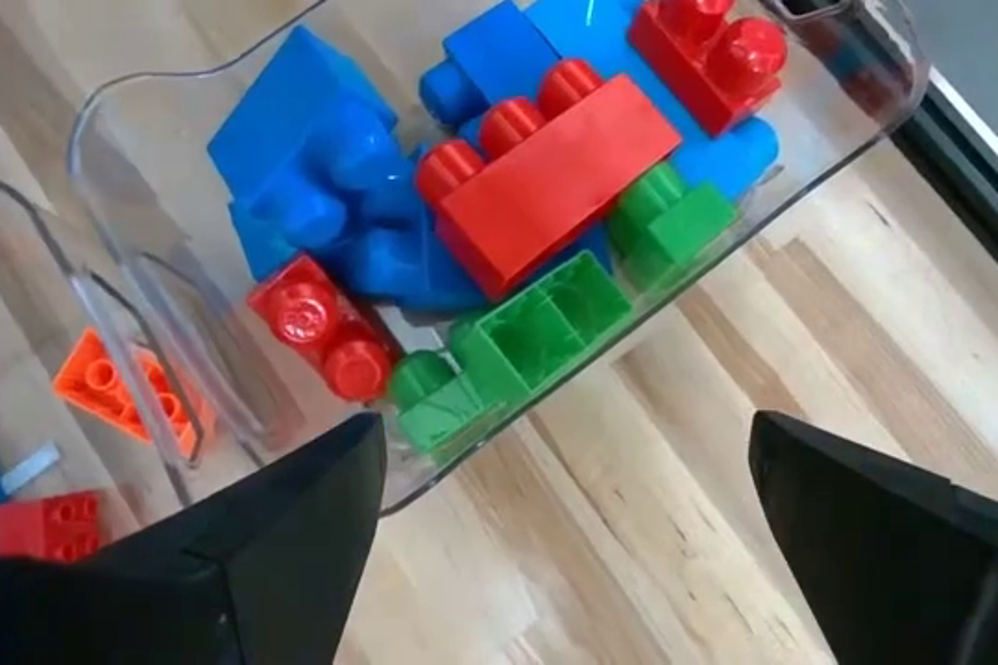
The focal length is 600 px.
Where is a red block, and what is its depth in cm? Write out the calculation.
Position in the image: (573, 146)
Edge pixels: (445, 241), (636, 88)
Apparent span = √((636 - 445)² + (241 - 88)²) = 245 px
Actual span ≈ 9.8 cm
Distance = focal length × actual span / apparent span = 600 × 9.8 / 245 = 24.0 cm
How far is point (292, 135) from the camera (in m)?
0.219
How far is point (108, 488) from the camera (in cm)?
28.2
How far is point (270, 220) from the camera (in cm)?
22.9
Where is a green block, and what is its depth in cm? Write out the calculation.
Position in the image: (664, 222)
Edge pixels: (622, 259), (701, 185)
Apparent span = √((701 - 622)² + (259 - 185)²) = 108 px
Actual span ≈ 4.3 cm
Distance = focal length × actual span / apparent span = 600 × 4.3 / 108 = 23.9 cm
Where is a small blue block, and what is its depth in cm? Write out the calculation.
Position in the image: (499, 61)
Edge pixels: (428, 108), (540, 33)
Apparent span = √((540 - 428)² + (108 - 33)²) = 135 px
Actual span ≈ 6.1 cm
Distance = focal length × actual span / apparent span = 600 × 6.1 / 135 = 27.1 cm
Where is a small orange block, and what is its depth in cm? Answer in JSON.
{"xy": [89, 385], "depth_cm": 26.0}
